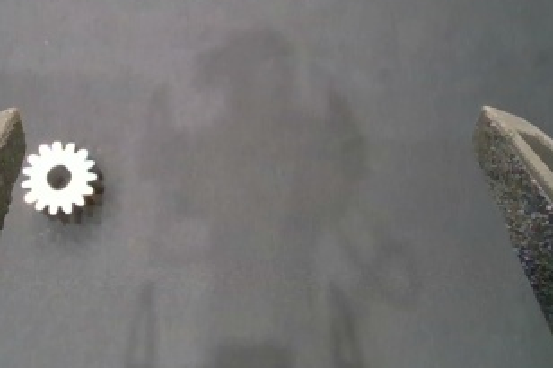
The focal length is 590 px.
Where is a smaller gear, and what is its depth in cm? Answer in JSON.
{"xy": [61, 178], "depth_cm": 34.3}
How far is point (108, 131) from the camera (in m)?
0.364
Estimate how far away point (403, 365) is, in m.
0.318
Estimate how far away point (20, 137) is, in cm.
12.5
